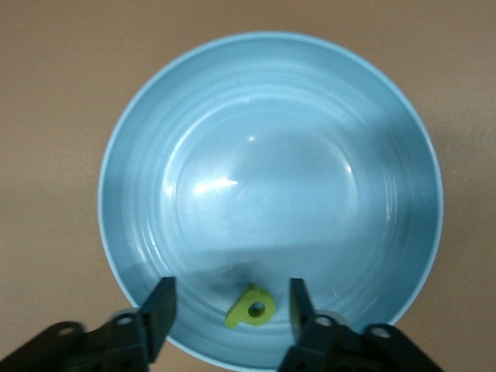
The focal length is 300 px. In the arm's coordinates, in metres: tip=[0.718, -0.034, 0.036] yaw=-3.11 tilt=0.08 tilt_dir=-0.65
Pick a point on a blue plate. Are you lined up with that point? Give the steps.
Blue plate: at (269, 160)
Going straight down, the gripper lands at: (238, 280)
Error right in the image ≈ 0.022 m
Error up in the image ≈ 0.079 m
Image right, in the arm's axes = (cos(yaw), sin(yaw)) = (cos(-3.11), sin(-3.11)) = (-1.000, -0.032)
Image up, in the arm's axes = (-sin(yaw), cos(yaw)) = (0.032, -1.000)
Move = error right × image right + error up × image up = 0.022 × (-1.000, -0.032) + 0.079 × (0.032, -1.000) = (-0.019, -0.080) m
Goal = tip + move = (0.718, -0.034) + (-0.019, -0.080) = (0.699, -0.114) m
Length of the move = √((-0.019)² + (-0.080)²) = 0.082 m
Lined up (within 0.02 m)? 0.082 ≥ 0.02, so no
